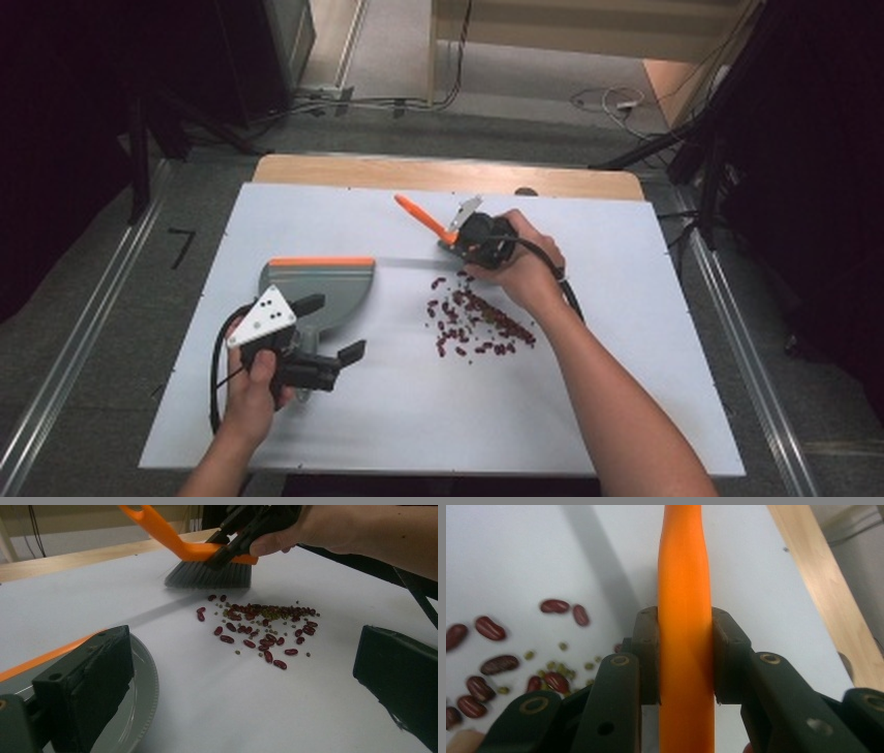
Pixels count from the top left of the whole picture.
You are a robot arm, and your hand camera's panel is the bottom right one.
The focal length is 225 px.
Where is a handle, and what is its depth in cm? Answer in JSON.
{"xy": [684, 583], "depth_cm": 7.7}
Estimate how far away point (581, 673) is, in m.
0.136
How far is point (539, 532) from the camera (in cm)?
14.0
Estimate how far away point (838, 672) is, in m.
0.225
